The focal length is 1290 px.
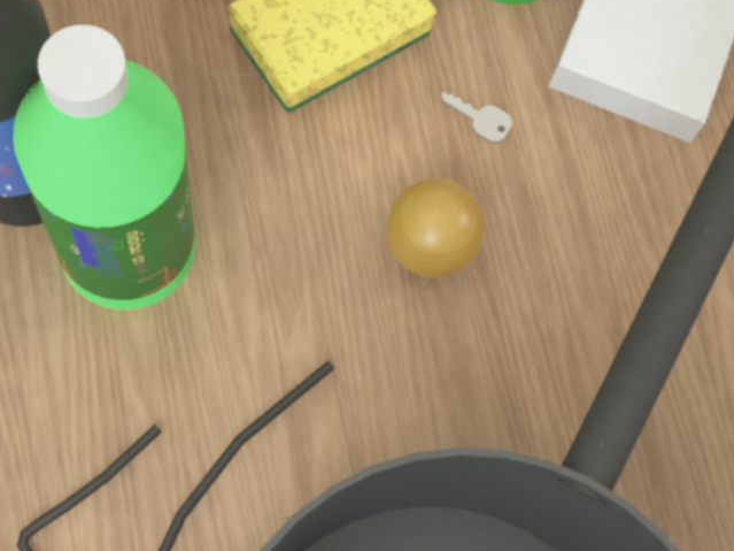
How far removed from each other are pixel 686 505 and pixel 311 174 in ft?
0.792

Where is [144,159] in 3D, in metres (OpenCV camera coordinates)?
(-0.085, -0.044, 0.490)

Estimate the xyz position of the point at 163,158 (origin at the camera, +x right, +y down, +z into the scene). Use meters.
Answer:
(-0.079, -0.045, 0.498)

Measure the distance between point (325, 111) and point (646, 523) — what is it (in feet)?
0.907

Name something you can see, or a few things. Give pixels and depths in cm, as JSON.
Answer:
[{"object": "box", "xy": [653, 33], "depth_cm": 66.4}, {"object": "bottle", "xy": [107, 170], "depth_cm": 48.4}, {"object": "ball", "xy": [434, 228], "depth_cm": 59.8}, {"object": "sponge", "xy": [331, 20], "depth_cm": 65.0}]

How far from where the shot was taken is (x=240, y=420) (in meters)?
0.607

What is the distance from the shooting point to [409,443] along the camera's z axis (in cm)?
61.1

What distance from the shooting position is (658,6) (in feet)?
2.196

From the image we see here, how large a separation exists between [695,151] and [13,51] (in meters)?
0.356

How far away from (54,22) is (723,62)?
343 mm

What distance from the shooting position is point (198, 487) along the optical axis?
591 mm

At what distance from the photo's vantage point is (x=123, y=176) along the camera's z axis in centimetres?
48.8

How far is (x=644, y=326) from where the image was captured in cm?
50.8

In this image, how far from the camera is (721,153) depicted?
1.712 feet

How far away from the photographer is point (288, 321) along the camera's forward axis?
62.4cm
